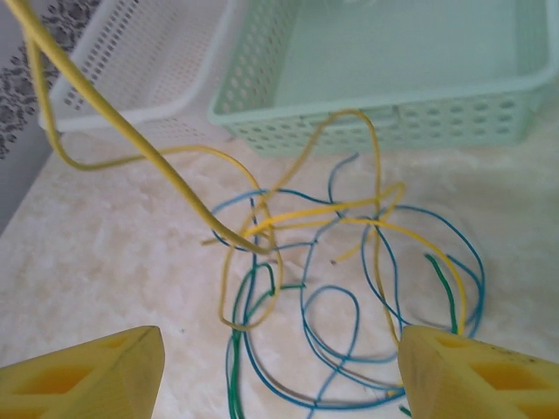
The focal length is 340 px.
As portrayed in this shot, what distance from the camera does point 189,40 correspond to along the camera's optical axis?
0.53m

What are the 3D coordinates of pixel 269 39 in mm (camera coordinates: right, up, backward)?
(-11, 194, -383)

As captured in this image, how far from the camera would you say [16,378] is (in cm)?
6.5

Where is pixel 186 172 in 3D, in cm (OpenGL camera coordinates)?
(-11.3, 4.9, -41.5)

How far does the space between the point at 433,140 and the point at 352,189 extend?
7.7 cm

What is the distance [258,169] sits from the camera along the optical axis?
0.36 m

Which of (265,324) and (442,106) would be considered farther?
(265,324)

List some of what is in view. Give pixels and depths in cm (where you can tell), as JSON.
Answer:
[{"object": "raised yellow cable", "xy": [113, 113]}, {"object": "mint basket", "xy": [393, 122], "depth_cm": 25.7}]

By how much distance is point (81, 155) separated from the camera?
0.54 meters

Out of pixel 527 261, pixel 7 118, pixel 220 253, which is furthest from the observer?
pixel 7 118

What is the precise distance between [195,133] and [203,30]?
9.82 inches

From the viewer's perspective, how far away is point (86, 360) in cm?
7.2

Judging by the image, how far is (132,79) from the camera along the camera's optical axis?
1.641 feet

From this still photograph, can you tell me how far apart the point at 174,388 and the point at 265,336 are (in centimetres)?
9.9

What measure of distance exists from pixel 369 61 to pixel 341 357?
11.37 inches

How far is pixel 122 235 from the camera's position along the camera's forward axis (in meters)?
0.42

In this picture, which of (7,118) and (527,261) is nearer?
(527,261)

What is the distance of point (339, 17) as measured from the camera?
405 mm
